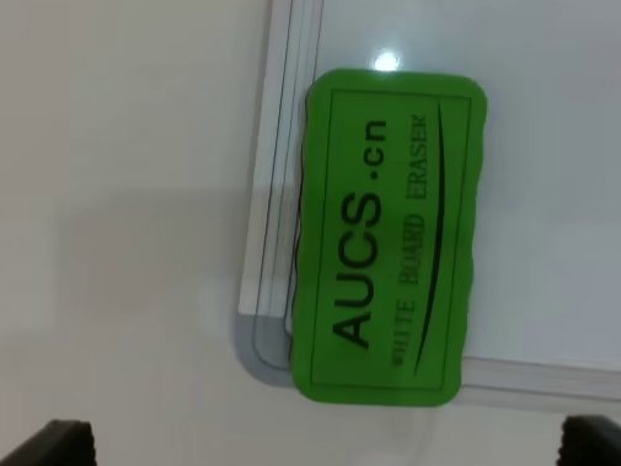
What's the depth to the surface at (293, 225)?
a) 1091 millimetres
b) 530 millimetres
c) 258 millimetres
c
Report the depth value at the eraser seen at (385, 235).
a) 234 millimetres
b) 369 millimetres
a
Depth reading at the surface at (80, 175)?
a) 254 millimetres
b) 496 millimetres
a
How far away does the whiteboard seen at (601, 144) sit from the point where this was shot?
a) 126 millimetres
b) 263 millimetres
b
